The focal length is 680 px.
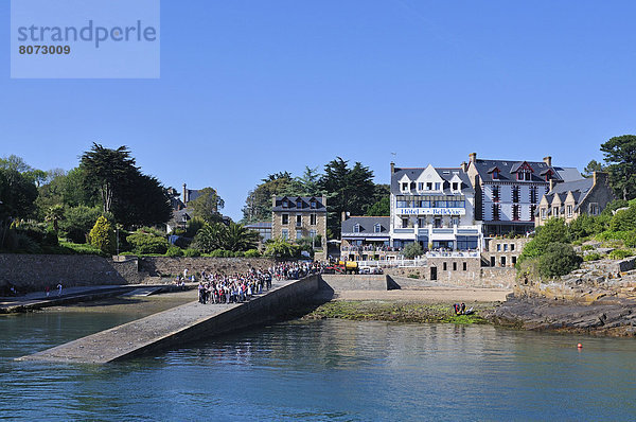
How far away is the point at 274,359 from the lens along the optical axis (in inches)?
1025

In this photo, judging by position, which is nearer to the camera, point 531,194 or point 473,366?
point 473,366

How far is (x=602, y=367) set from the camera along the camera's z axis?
2534cm

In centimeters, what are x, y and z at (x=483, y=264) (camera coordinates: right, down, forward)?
(1547, 499, 6331)

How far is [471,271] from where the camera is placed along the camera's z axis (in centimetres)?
6112

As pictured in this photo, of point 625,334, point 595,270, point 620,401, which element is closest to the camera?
point 620,401

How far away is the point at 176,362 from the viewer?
24.4m

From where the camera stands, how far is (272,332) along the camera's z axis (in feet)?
112

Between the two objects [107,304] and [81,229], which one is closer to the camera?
[107,304]

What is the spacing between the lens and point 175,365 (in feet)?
78.1

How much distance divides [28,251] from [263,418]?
37627 mm

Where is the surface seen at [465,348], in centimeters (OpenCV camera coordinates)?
(649, 602, 2978)

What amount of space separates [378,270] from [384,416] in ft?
140

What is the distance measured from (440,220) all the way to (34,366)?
5655 cm

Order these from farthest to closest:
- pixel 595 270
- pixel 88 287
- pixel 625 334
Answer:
pixel 88 287 > pixel 595 270 > pixel 625 334

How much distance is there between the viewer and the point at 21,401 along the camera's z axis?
18.7 meters

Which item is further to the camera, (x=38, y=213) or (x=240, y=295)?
(x=38, y=213)

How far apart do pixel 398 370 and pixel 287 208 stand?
53720mm

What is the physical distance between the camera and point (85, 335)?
101 ft

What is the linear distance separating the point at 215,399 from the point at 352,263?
4223 cm

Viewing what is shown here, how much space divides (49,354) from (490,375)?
1557 cm

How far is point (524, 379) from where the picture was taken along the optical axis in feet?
76.5

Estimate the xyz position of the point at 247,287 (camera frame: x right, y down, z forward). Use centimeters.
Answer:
(-390, 425, 3753)
